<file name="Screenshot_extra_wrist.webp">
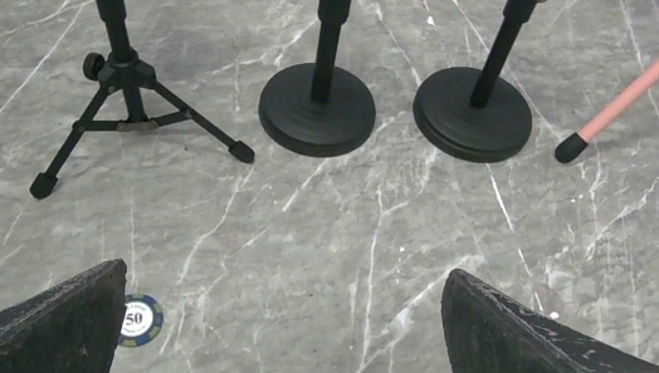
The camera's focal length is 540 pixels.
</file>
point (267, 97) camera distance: 50.6 cm
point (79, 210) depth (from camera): 42.7 cm
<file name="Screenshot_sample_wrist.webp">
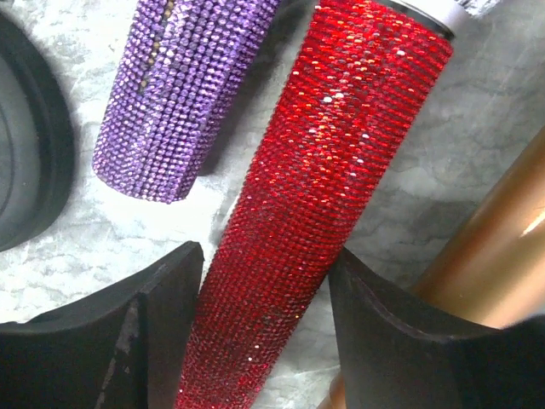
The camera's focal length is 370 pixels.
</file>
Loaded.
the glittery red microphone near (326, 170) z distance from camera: 9.9 cm
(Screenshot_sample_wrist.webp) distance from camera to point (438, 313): 7.5 cm
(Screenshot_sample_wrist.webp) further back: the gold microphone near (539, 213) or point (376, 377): the gold microphone near (539, 213)
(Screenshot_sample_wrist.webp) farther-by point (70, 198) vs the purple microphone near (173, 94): 5.7 cm
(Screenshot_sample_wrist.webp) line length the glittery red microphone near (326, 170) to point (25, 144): 12.1 cm
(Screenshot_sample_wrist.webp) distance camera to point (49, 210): 16.3 cm
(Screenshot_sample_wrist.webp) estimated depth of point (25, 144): 14.4 cm
